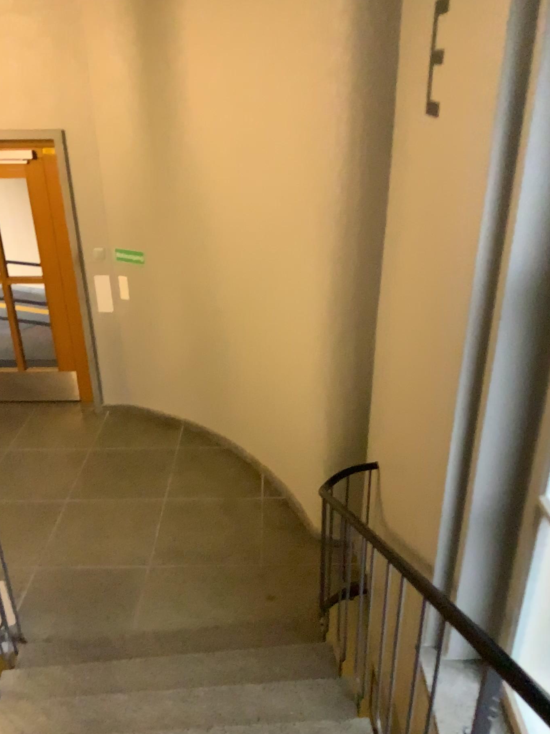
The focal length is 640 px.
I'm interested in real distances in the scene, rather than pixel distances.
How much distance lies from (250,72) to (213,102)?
449 millimetres

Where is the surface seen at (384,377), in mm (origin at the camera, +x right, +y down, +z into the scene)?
(556, 52, 3277)

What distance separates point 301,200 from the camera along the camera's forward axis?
12.2ft

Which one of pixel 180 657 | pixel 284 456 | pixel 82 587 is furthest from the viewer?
pixel 284 456

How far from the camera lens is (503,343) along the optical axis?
2011 millimetres

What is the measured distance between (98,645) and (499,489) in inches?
90.0

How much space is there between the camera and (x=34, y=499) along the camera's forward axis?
4.74m

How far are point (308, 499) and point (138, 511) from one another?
1249mm

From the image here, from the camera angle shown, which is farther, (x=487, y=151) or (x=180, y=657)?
(x=180, y=657)

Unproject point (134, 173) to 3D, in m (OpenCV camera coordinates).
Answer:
(-1.08, -1.49, 4.91)

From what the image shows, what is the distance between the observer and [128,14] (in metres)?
4.50

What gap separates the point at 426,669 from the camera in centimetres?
250

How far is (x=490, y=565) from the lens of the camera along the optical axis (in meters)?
2.38

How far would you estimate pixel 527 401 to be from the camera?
2087mm

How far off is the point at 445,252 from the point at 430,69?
70 cm

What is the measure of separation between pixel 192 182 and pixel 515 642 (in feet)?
11.7

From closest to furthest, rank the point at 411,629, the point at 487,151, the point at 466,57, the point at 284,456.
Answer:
the point at 487,151, the point at 466,57, the point at 411,629, the point at 284,456

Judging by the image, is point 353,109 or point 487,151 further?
point 353,109

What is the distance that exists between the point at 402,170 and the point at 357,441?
173 centimetres

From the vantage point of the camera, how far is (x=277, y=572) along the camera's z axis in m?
4.10

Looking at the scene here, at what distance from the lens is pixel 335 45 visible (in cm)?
306

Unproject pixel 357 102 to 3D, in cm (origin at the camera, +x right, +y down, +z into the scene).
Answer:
(40, -130, 313)
